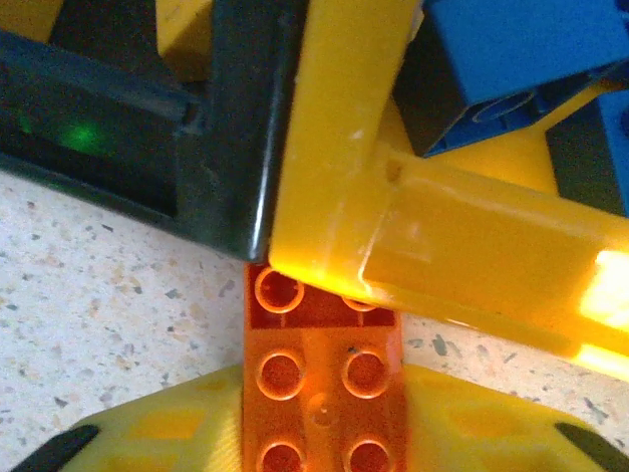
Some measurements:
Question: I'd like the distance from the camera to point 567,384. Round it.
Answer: About 4in.

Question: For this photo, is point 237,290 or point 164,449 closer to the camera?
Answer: Point 164,449.

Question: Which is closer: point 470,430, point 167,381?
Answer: Point 470,430.

